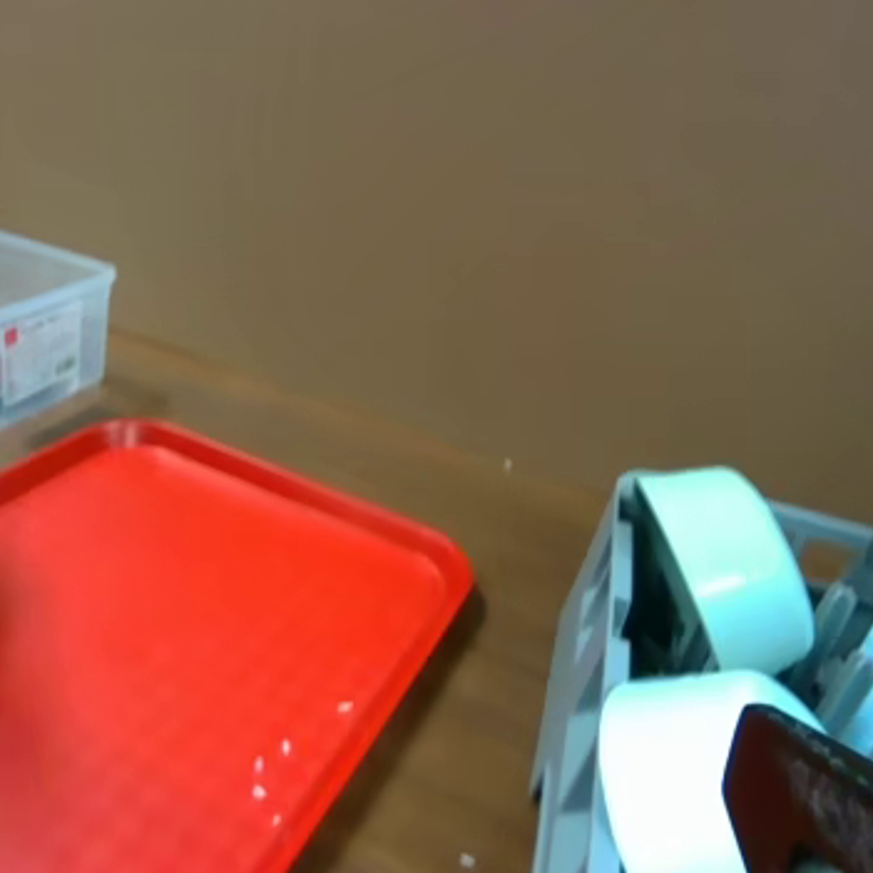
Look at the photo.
From where the picture was taken, the red tray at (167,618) is about 0.444 m away.
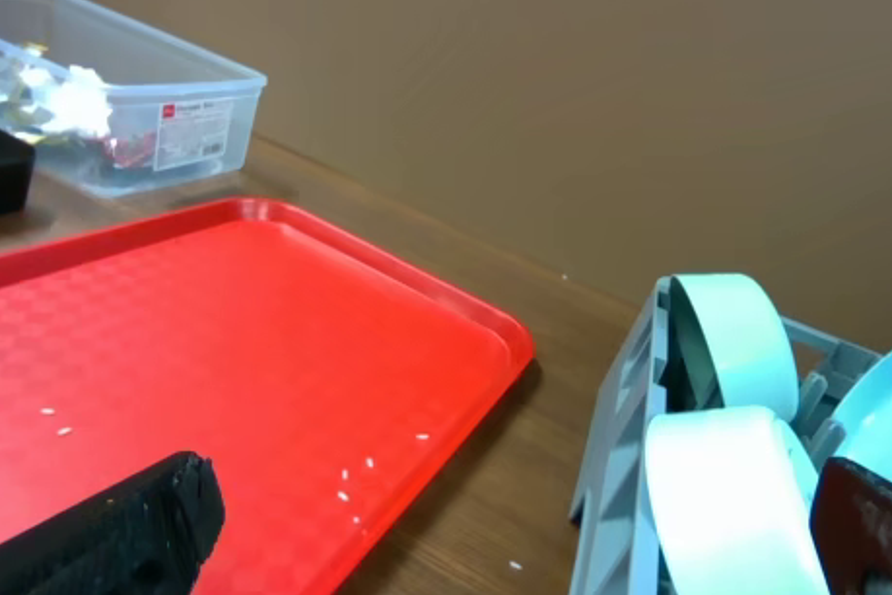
From where the picture was taken, the red tray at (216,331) is about 0.403 m away.
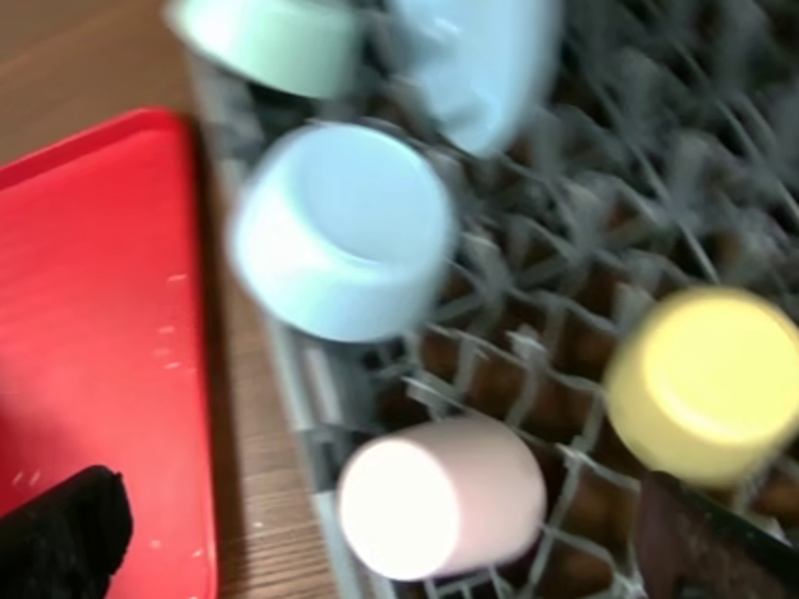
From where the picture was taken, the grey pegged plastic rack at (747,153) is about 0.333 m away.
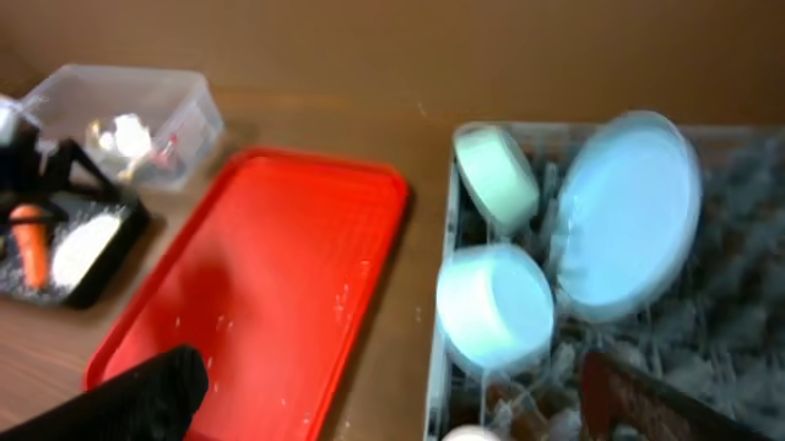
From where the picture was taken, the red tray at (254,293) is about 0.506 m away.
